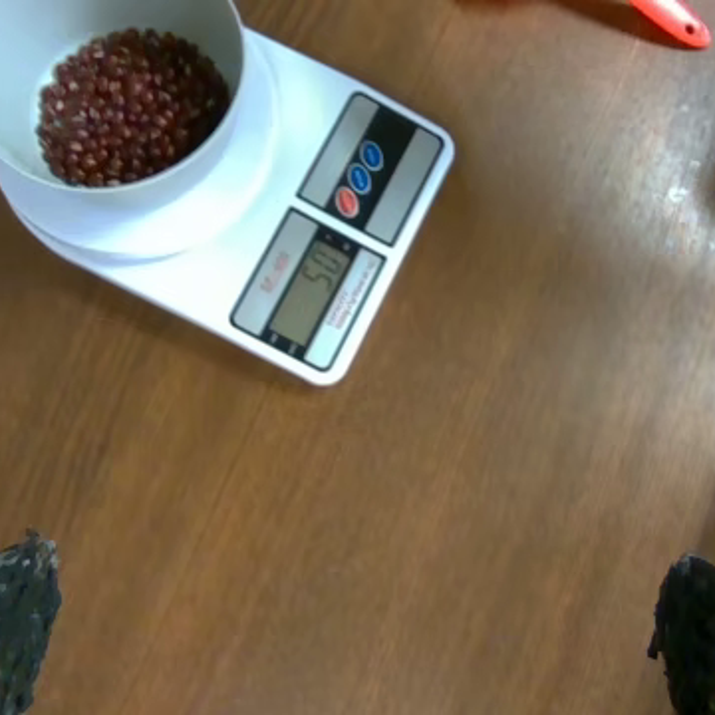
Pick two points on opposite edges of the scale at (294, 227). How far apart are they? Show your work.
Actual size: about 15.2 cm
Edge pixels: (175, 312), (302, 56)
Apparent size = sqrt((302 - 175)^2 + (312 - 56)^2) = 286 px
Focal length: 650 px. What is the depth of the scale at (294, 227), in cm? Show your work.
Depth = focal length * actual size / apparent size = 650 * 15.2 / 286 = 34.5 cm
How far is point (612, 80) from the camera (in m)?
0.373
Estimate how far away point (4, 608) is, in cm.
8.1
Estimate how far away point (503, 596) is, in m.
0.320
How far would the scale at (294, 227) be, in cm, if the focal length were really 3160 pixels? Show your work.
Depth = focal length * actual size / apparent size = 3160 * 15.2 / 286 = 167.9 cm
